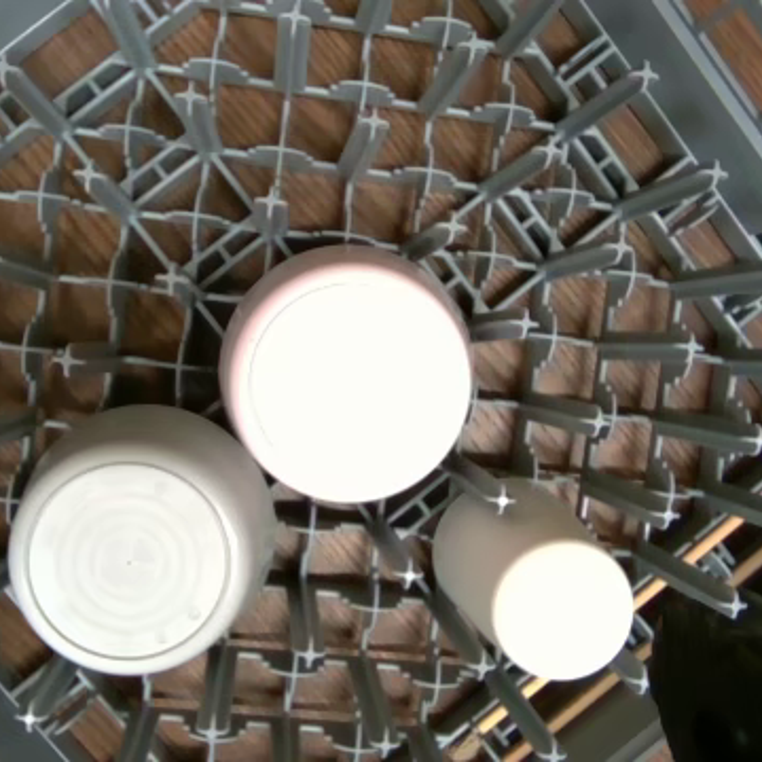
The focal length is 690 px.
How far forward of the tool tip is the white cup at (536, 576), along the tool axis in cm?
Around 14.0 centimeters to go.
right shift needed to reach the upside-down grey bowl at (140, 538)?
No
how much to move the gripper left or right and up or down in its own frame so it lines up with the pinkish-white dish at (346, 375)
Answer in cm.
It's 0.9 centimeters right and 4.7 centimeters down in the gripper's frame.
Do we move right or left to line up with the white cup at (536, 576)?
It's right for the white cup at (536, 576).
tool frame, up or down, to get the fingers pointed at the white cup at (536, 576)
In gripper coordinates, the vertical direction toward the white cup at (536, 576) is down.
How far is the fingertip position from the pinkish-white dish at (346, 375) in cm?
Estimated at 18.5 centimeters.
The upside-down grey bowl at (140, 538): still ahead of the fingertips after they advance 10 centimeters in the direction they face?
Yes
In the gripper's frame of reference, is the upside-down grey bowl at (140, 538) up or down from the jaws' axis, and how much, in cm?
It's 10.7 centimeters down in the gripper's frame.
